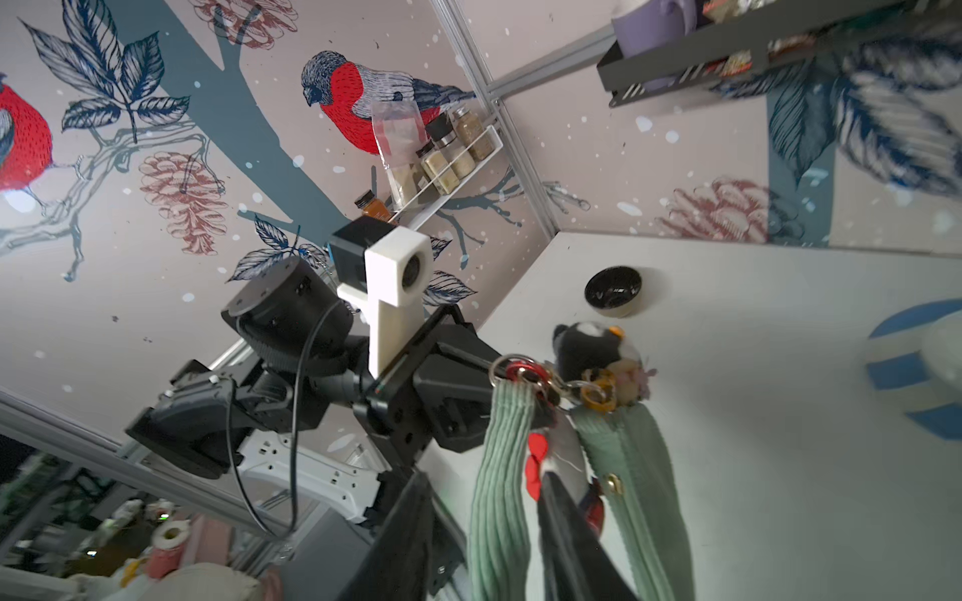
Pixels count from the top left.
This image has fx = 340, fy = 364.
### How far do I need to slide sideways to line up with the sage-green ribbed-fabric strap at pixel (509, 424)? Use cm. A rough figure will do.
right: 1 cm

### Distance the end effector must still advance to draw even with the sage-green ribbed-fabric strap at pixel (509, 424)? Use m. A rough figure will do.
~0.05 m

